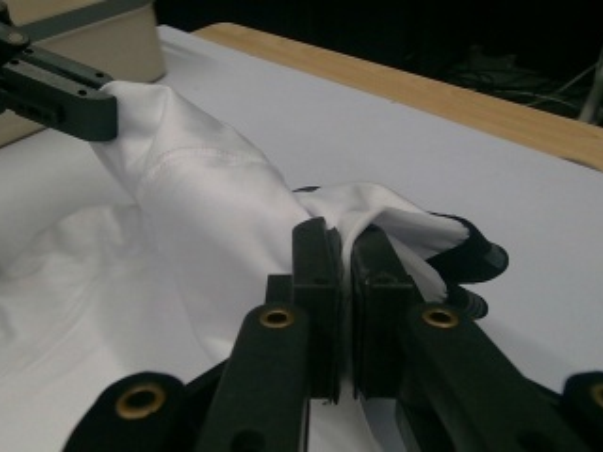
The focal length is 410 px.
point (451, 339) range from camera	0.06m
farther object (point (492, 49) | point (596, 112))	point (492, 49)
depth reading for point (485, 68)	1.89m
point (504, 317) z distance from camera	0.20m
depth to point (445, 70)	1.80m
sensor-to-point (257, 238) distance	0.11m
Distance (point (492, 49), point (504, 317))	2.10m
